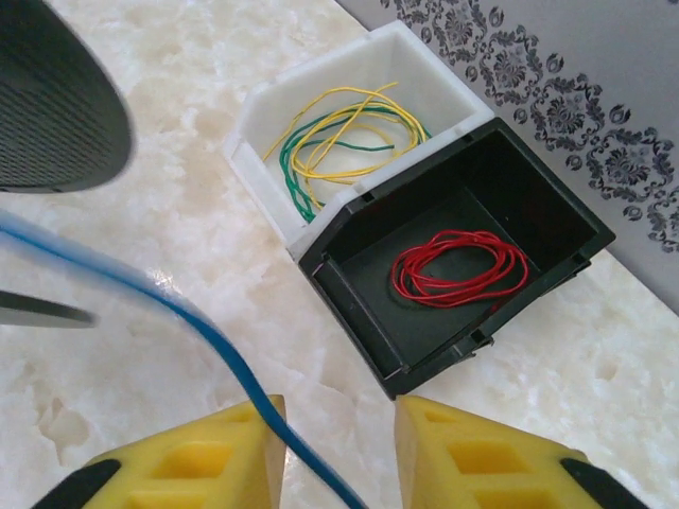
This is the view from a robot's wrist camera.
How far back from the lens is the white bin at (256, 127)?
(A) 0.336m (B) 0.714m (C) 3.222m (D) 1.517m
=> A
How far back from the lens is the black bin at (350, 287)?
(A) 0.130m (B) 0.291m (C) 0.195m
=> B
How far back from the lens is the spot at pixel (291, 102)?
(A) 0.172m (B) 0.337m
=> B
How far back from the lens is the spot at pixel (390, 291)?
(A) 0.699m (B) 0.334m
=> B
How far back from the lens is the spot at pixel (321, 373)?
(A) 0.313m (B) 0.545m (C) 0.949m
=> A
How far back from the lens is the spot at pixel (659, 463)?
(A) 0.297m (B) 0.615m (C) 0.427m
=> A
